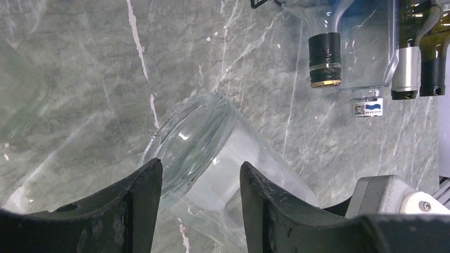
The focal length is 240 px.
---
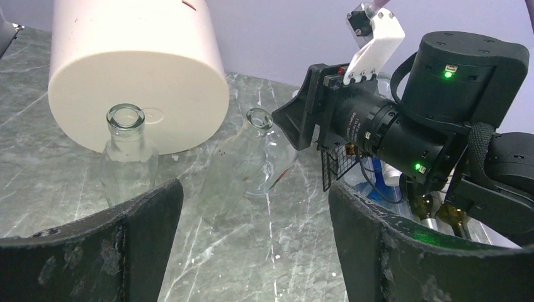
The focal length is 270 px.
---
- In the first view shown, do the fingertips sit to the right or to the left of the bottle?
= left
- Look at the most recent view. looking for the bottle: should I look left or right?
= left
